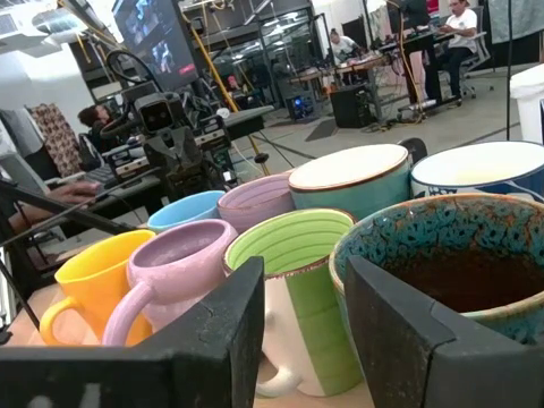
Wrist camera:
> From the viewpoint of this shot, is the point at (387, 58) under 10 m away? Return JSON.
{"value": true}
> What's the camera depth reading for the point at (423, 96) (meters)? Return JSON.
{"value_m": 4.42}
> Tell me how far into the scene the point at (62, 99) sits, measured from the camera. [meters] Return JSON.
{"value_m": 4.67}
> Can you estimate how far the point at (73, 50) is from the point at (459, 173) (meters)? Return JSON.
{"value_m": 5.44}
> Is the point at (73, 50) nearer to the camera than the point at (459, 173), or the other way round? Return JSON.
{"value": "point at (459, 173)"}
